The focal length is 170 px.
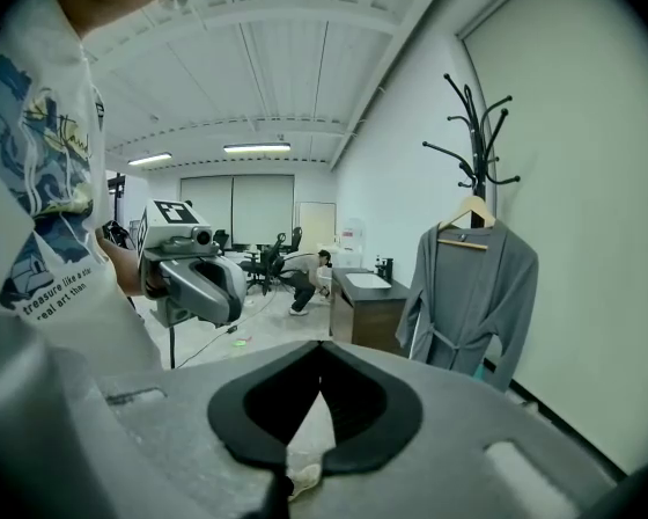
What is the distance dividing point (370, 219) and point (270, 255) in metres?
1.874

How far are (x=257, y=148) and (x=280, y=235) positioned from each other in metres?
1.539

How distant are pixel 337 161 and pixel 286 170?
1229 millimetres

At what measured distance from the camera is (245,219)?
4.019m

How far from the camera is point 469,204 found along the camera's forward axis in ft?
1.626

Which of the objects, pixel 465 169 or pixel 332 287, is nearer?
pixel 465 169

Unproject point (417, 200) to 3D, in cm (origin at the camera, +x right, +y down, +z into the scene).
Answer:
(66.8, -41.4, 112.8)

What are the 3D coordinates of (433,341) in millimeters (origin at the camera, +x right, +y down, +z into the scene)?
(409, 308, 565)

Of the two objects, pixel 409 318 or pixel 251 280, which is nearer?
pixel 409 318

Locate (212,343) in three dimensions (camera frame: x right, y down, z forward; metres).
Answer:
(-1.064, 0.814, 1.422)

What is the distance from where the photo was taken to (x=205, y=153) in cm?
304.9

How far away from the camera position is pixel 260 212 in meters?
4.023

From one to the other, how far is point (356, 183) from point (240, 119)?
6.866 ft

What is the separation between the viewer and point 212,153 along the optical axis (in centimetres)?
311.8

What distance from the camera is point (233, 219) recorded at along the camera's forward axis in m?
3.984

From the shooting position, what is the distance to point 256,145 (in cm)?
241.3

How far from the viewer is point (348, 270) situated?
65.01 inches

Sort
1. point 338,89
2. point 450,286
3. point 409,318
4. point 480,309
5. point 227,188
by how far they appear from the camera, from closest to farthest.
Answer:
point 480,309
point 450,286
point 409,318
point 338,89
point 227,188

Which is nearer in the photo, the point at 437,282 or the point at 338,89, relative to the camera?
the point at 437,282

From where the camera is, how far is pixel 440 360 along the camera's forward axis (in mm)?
512

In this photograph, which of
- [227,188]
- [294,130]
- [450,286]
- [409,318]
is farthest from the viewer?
[227,188]

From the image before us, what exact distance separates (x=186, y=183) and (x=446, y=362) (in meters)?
5.663

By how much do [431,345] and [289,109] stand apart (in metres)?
2.912
